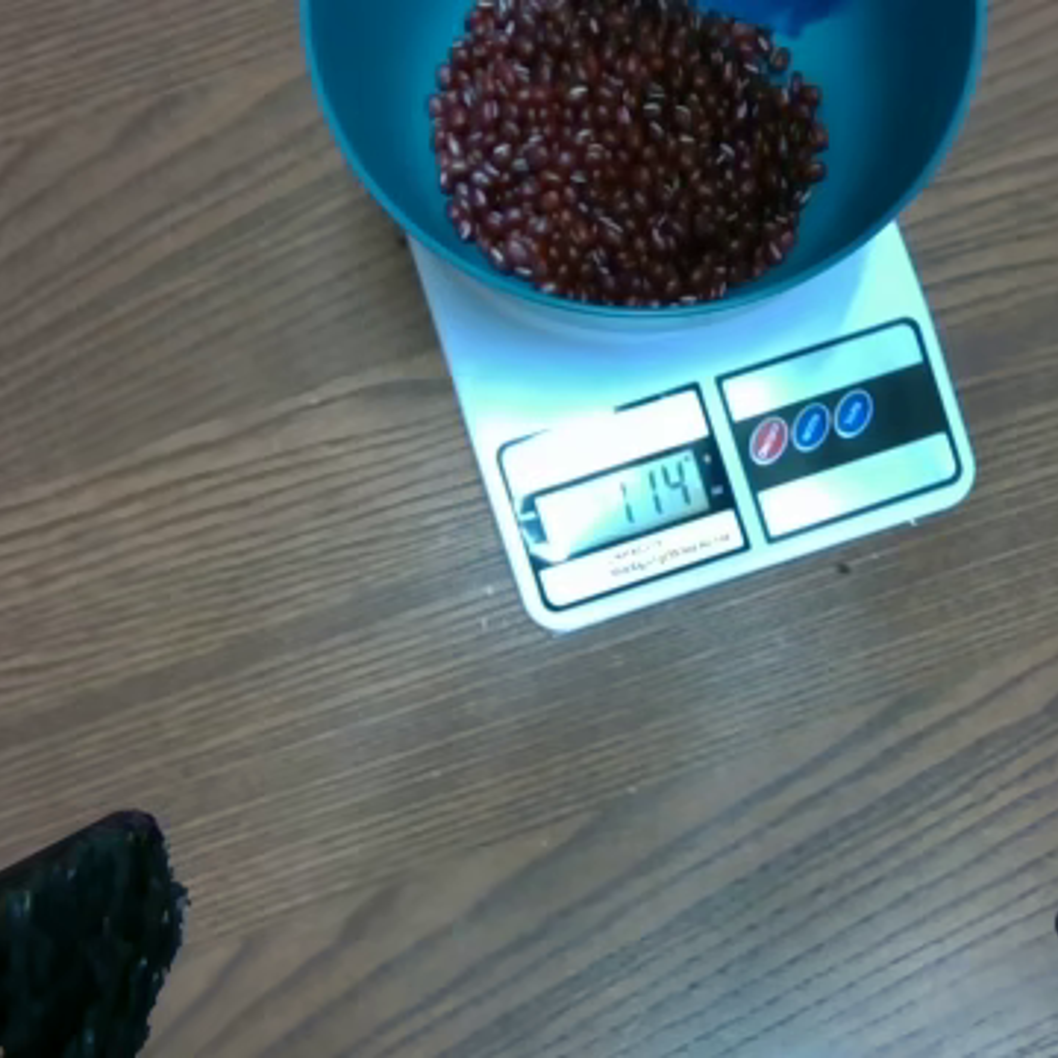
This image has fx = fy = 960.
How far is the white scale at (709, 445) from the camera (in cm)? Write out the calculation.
Real size: about 15.0 cm
Opposite edges: (474, 443), (924, 305)
Apparent size = sqrt((924 - 474)^2 + (443 - 305)^2) = 471 px
Distance from the camera = focal length * real size / apparent size = 960 * 15.0 / 471 = 30.6 cm
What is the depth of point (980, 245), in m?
0.331
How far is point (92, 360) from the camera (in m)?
0.322
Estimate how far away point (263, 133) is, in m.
0.332
